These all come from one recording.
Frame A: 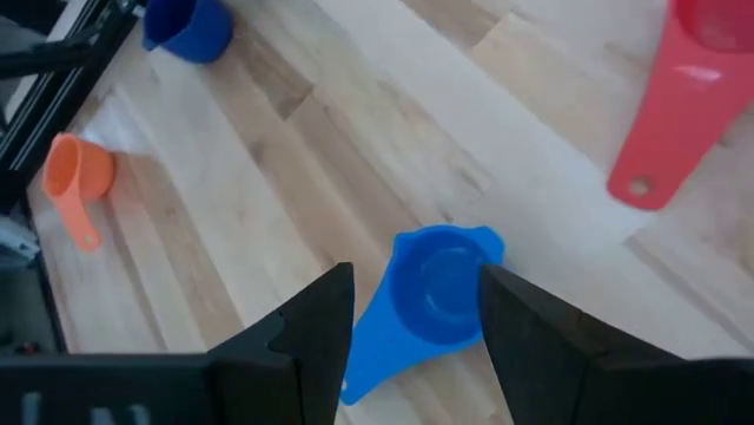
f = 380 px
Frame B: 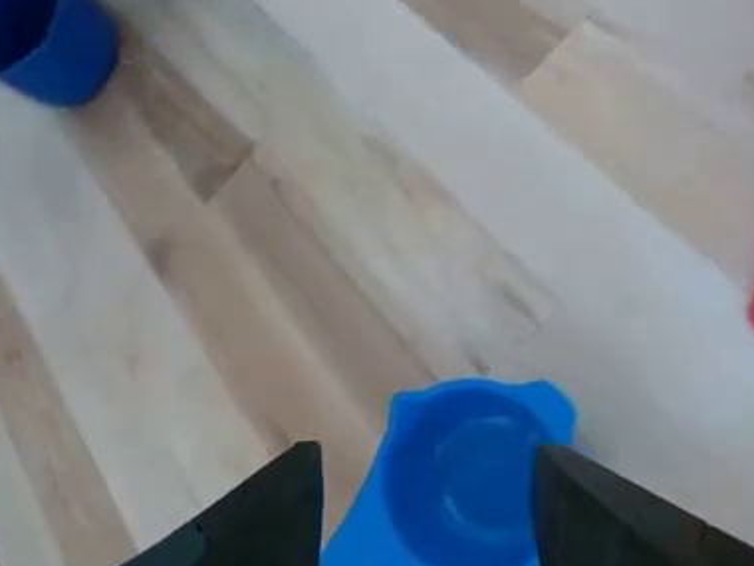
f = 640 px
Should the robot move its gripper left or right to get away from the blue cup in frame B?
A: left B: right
B: right

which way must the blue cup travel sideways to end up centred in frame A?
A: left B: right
B: right

